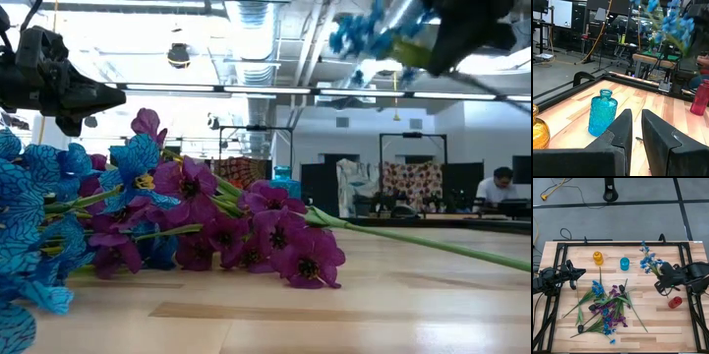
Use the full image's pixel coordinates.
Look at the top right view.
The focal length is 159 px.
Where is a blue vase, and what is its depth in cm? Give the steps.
Location: (602, 112)
Opposite edges: (589, 111), (615, 114)
Size in pixels = sqrt((615 - 589)^2 + (114 - 111)^2) = 26 px
Physical size: about 5.9 cm
Distance = focal length * physical size / size in pixels = 159 * 5.9 / 26 = 36.1 cm
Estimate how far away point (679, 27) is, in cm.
47.9
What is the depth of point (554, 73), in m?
3.352
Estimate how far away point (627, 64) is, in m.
4.758
